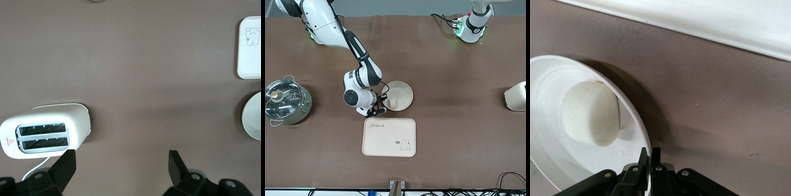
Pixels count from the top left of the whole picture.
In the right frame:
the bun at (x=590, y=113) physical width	53 millimetres
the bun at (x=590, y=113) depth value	139 millimetres
